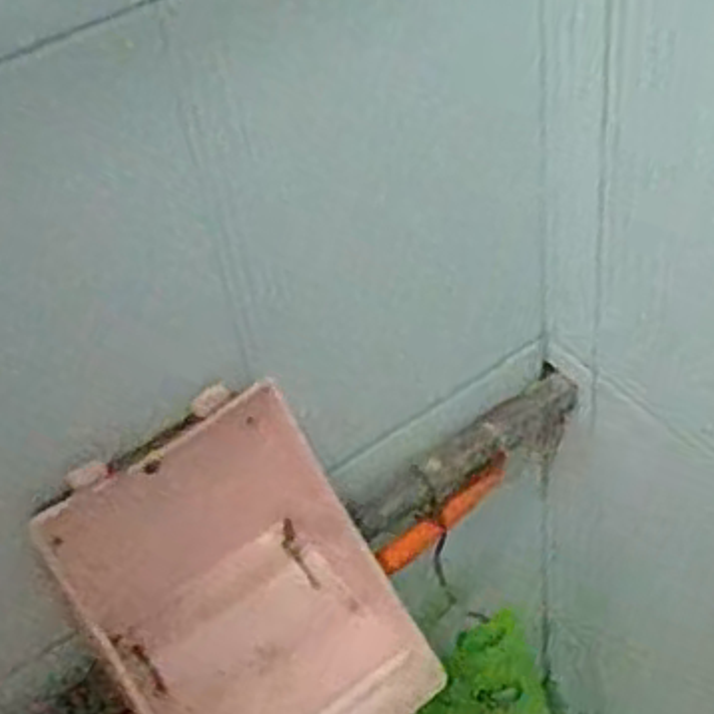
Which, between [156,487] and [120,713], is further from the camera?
[120,713]

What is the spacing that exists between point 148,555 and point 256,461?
7.4 cm

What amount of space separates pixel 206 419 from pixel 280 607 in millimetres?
127

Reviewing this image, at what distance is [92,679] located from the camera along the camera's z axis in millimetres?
626

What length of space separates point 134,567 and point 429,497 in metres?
0.191

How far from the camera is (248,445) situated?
0.603 meters

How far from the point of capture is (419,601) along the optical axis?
0.774m

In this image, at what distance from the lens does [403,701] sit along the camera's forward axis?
1.884 feet

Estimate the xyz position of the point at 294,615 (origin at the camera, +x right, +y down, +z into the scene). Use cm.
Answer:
(-3.4, 14.0, 62.2)

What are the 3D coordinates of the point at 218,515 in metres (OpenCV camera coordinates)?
(-0.074, 0.085, 0.617)

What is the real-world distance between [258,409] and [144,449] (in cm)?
6.1

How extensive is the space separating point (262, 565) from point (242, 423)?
0.314 feet

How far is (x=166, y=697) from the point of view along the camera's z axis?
1.959ft

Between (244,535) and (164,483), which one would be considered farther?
(244,535)

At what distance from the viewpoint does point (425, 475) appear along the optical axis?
694 millimetres

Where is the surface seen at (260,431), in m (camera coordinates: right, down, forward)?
(-0.050, 0.039, 0.593)

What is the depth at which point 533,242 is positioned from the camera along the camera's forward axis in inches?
26.64

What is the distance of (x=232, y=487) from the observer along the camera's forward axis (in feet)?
2.011

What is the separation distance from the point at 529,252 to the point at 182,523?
10.07 inches

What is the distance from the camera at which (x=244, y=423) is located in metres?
0.583
